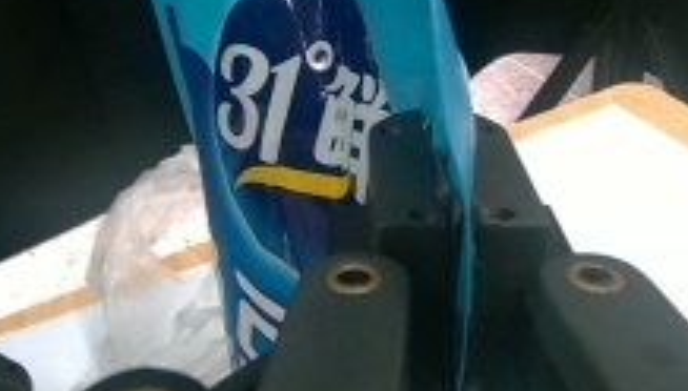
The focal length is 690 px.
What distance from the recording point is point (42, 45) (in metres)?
1.029

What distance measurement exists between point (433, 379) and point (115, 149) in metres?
1.156

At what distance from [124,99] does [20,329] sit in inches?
31.23

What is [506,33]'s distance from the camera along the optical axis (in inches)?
58.13

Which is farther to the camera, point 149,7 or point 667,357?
point 149,7

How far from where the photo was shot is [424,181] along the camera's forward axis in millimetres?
88

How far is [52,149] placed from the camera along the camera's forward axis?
3.662 ft

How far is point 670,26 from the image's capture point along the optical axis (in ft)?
4.360

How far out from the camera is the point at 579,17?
4.724ft

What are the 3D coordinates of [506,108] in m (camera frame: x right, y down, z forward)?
(0.348, -0.186, 1.442)

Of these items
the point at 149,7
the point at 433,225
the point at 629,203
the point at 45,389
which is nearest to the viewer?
the point at 433,225

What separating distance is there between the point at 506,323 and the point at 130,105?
44.56 inches

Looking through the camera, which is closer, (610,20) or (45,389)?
(45,389)

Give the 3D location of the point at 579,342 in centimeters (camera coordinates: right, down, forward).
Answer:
(2.1, 1.3, 6.2)

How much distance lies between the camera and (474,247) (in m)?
0.079

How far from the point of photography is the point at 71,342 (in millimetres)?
380

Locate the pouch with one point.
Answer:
(317, 96)

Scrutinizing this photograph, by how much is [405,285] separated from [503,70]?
1526mm
